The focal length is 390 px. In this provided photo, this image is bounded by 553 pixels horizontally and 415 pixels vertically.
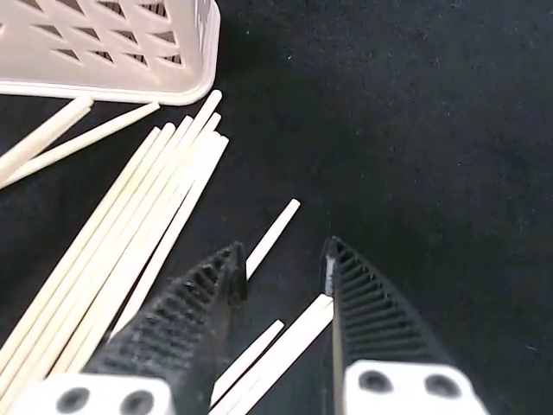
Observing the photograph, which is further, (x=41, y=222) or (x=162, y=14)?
(x=41, y=222)

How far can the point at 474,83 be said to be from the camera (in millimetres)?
220

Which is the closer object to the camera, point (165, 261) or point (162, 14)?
point (162, 14)

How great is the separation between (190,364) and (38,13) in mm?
148

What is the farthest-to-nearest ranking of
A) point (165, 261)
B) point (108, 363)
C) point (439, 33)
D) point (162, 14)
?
point (439, 33) → point (165, 261) → point (162, 14) → point (108, 363)

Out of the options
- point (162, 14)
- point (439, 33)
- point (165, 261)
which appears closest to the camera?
point (162, 14)

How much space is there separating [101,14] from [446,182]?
0.18 meters

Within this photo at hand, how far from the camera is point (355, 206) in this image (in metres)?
0.20

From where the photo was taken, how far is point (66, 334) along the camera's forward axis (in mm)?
176

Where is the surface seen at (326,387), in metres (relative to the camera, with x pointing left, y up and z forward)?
(-0.024, -0.083, 0.176)

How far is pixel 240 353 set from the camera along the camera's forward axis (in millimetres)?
179

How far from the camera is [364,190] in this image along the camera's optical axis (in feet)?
0.66

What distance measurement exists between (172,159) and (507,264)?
174 mm

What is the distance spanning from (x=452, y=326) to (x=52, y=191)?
0.20 meters

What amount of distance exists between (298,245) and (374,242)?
3.8 cm

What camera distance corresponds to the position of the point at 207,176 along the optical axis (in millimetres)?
198

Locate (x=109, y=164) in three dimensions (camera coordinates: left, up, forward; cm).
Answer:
(8.2, 1.9, 19.9)

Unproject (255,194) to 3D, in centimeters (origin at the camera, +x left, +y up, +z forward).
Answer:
(0.8, 0.3, 19.8)

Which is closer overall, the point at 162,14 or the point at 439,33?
the point at 162,14

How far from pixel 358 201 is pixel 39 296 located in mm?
157

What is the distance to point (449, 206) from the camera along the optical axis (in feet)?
0.66

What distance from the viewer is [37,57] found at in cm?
18.2

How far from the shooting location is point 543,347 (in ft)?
0.60
